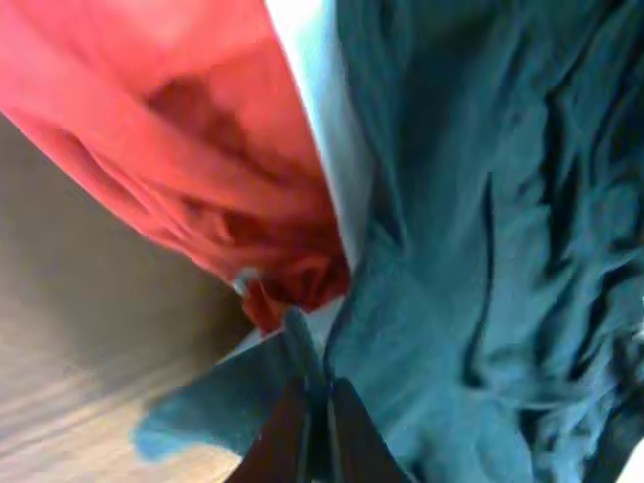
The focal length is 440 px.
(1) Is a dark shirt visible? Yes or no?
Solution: Yes.
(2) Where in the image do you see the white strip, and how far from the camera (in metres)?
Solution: (317, 114), 0.236m
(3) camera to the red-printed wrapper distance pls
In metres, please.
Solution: There isn't a red-printed wrapper in this view.
